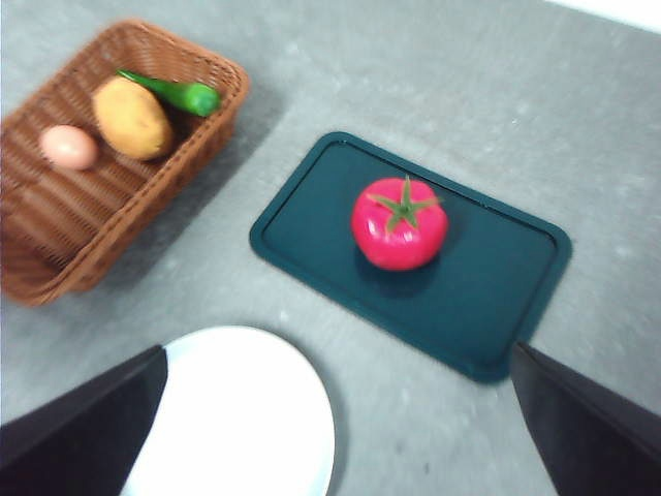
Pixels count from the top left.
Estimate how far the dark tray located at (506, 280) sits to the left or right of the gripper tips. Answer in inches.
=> 5.8 in right
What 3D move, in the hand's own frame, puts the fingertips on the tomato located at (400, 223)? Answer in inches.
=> 1.9 in right, 1.7 in down and 9.7 in forward
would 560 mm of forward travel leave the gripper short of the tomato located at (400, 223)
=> no
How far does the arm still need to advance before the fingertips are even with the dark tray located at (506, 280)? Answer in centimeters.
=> 26.6 cm
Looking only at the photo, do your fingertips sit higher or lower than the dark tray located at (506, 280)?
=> lower
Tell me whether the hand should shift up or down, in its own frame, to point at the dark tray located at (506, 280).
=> down
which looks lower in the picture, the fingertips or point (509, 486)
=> point (509, 486)
